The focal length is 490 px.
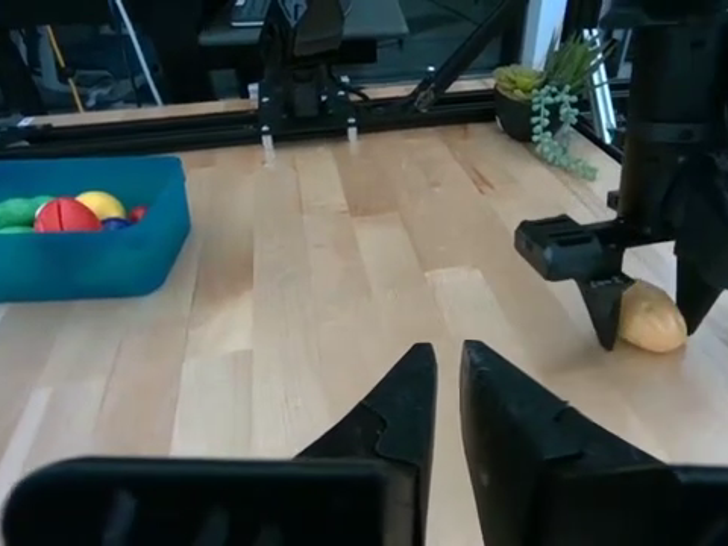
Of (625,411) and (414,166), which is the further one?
(414,166)

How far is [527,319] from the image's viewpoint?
35.9cm

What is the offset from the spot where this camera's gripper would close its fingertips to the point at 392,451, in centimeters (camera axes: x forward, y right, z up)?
(-4.8, -1.6, -0.2)

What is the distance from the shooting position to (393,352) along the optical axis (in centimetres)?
34.1

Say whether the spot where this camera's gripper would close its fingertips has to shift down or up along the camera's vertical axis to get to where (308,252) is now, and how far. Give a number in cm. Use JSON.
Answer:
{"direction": "up", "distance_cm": 3.8}

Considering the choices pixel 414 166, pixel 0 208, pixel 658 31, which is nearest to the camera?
pixel 658 31

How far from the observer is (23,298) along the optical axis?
15.90 inches

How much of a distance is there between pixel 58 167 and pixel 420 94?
411 millimetres

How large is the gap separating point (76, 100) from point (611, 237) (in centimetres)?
245.8

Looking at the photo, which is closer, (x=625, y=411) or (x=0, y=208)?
(x=625, y=411)

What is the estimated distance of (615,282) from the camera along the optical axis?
0.29m

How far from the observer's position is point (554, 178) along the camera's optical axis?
1.740 feet

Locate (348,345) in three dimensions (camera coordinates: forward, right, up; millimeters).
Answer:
(350, -10, -51)

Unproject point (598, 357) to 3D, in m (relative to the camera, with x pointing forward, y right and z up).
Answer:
(0.325, 0.162, -0.058)

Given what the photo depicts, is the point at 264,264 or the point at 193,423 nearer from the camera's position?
the point at 193,423

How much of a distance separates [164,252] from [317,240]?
0.13 metres

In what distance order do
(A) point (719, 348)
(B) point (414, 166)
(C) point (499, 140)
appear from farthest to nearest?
(C) point (499, 140), (B) point (414, 166), (A) point (719, 348)

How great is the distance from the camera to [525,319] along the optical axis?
1.179 ft

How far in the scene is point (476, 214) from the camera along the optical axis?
0.48 m

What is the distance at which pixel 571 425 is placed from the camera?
65 mm

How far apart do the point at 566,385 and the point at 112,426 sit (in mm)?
283

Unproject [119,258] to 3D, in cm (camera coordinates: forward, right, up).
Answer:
(37.9, -18.1, 1.1)

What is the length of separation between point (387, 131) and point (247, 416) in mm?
452

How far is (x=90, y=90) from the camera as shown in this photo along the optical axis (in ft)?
7.35

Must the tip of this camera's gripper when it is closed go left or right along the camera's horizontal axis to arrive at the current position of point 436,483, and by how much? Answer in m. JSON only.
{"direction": "right", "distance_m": 0.021}

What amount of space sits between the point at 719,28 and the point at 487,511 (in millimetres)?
270

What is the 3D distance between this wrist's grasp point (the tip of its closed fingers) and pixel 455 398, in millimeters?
211
